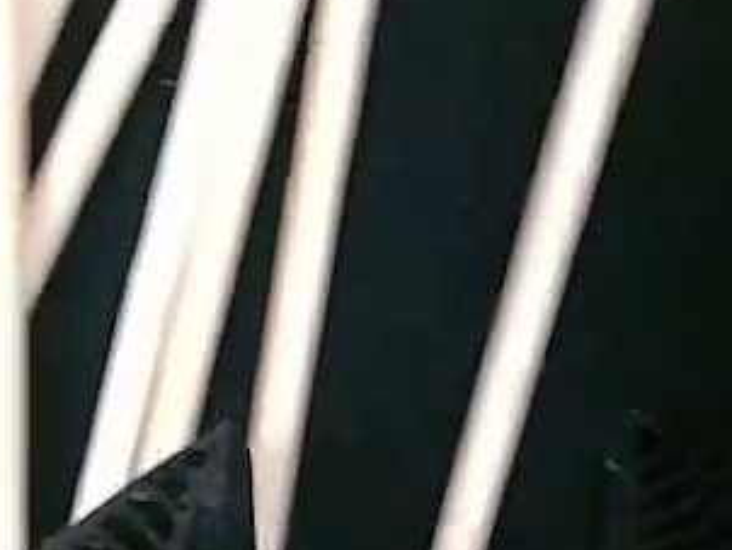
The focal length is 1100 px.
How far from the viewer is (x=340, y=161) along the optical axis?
137 mm

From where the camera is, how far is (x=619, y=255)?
0.145 m

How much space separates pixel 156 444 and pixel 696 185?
3.05 inches

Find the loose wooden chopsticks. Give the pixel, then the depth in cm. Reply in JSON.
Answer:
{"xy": [212, 115], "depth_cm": 13.3}

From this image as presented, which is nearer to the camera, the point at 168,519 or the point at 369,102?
the point at 168,519

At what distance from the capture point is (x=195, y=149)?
134 mm

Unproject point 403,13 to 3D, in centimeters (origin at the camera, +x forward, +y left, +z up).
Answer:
(13.5, -0.5, 3.2)

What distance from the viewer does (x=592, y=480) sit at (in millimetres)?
150

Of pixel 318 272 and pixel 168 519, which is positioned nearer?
pixel 168 519

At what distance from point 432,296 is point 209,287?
2.9 centimetres

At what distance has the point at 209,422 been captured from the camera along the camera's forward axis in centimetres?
14.1

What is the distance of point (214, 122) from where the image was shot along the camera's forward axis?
13.3cm

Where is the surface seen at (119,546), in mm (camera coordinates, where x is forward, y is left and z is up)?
(107, 24, -27)

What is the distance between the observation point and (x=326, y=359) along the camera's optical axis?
5.58 inches

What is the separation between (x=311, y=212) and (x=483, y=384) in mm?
33

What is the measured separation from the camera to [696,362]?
0.150 meters

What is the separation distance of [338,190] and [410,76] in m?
0.017
